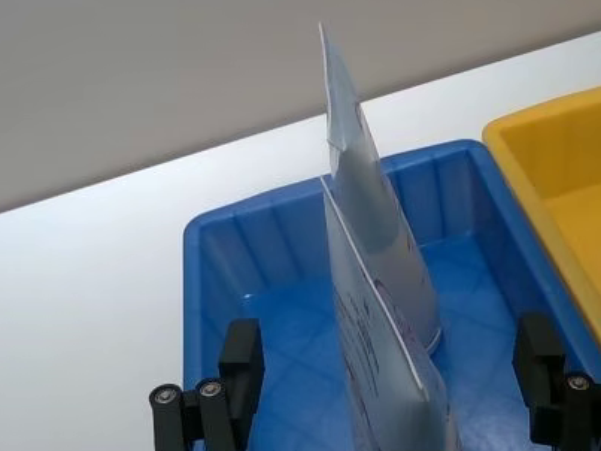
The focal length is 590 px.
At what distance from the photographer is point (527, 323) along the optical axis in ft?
0.548

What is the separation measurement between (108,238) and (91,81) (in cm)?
11.5

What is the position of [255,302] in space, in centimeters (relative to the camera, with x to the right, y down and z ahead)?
(-2.9, 5.1, 38.8)

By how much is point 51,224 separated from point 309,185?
0.238 m

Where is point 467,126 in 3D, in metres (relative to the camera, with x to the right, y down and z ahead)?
(0.123, -0.073, 0.426)

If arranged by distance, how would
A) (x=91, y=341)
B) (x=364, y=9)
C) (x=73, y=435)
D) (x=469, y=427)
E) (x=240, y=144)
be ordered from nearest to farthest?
(x=469, y=427) → (x=73, y=435) → (x=91, y=341) → (x=364, y=9) → (x=240, y=144)

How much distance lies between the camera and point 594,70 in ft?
1.435

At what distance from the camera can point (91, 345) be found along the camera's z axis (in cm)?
39.7

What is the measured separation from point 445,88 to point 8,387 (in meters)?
0.372

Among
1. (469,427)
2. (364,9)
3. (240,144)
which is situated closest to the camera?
(469,427)

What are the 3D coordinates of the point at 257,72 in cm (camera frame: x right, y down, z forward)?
(-3.2, -11.9, 47.5)

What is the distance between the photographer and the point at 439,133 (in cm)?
42.6

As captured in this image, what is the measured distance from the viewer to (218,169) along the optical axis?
1.589 ft

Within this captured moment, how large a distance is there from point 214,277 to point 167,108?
18.4 centimetres

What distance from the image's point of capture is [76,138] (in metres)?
0.483

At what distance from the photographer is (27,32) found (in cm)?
42.3

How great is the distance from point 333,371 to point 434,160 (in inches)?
5.39

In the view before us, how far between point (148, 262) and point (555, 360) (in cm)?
33.2

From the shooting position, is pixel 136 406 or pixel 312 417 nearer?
pixel 312 417

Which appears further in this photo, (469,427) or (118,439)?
(118,439)

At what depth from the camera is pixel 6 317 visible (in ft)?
1.416

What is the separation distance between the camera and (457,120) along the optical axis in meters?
0.432

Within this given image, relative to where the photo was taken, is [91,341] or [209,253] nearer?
[209,253]
